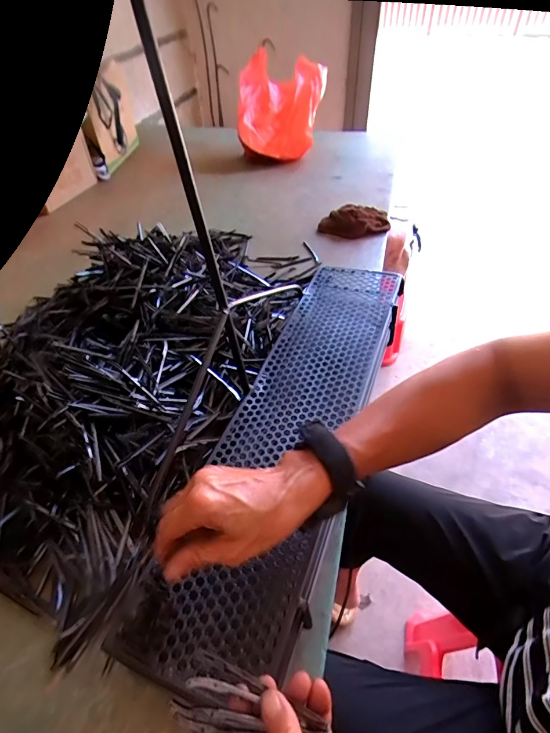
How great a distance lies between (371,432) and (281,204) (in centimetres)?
75.1

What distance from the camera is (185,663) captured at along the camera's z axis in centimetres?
31.3

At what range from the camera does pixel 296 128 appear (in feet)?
3.433

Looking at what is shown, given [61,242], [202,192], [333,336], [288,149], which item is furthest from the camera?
[288,149]

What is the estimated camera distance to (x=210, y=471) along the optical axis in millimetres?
301

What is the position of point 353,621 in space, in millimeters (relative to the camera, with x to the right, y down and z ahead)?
(171, 559, 869)

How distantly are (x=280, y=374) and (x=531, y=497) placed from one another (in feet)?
2.925

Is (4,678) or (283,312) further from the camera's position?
(283,312)

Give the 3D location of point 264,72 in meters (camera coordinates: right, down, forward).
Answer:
(-0.029, -0.793, 1.071)

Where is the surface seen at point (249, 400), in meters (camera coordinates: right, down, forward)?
(-0.032, 0.042, 0.498)

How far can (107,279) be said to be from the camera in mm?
605

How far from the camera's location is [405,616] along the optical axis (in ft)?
2.927

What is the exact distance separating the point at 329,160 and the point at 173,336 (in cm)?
82.7

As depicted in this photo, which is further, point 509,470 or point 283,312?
point 509,470

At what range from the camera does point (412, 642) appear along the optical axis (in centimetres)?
80.4

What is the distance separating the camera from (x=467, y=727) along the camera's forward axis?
38.2cm

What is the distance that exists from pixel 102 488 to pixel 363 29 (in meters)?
1.594

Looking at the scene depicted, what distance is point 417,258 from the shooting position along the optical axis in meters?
1.207

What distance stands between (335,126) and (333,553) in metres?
1.714

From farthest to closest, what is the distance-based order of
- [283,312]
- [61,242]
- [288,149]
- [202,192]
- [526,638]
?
[288,149]
[202,192]
[61,242]
[283,312]
[526,638]

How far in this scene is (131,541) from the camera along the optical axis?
1.500ft

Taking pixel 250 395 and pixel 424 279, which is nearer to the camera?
pixel 250 395

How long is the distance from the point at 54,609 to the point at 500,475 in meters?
1.074
